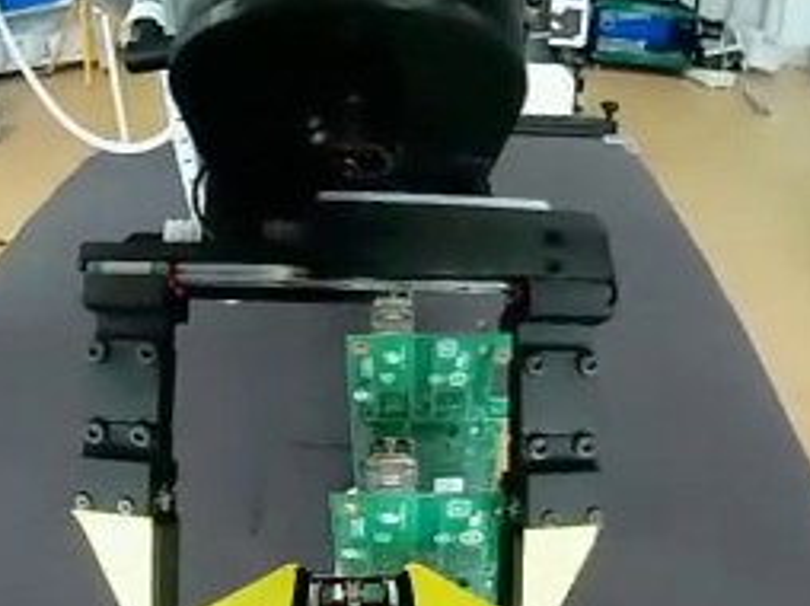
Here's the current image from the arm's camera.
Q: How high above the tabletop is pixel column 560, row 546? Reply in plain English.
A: Pixel column 560, row 546 is 16.4 cm above the tabletop.
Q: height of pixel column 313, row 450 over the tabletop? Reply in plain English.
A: Measured up from the tabletop, pixel column 313, row 450 is at 0.0 cm.
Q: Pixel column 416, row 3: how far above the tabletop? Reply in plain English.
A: Measured up from the tabletop, pixel column 416, row 3 is at 28.2 cm.
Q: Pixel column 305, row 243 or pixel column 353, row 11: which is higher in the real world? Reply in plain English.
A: The one that's higher is pixel column 353, row 11.
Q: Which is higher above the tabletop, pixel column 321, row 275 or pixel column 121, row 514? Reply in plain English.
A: Of pixel column 321, row 275 and pixel column 121, row 514, pixel column 321, row 275 is higher.
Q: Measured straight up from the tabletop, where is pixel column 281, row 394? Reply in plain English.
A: Relative to the tabletop, the height of pixel column 281, row 394 is 0.0 cm.
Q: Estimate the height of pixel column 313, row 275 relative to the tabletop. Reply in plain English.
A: Relative to the tabletop, the height of pixel column 313, row 275 is 21.1 cm.
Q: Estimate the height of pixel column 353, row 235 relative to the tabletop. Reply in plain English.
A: Pixel column 353, row 235 is 21.9 cm above the tabletop.
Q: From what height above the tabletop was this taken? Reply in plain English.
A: The lens's height over the tabletop is 30.1 cm.
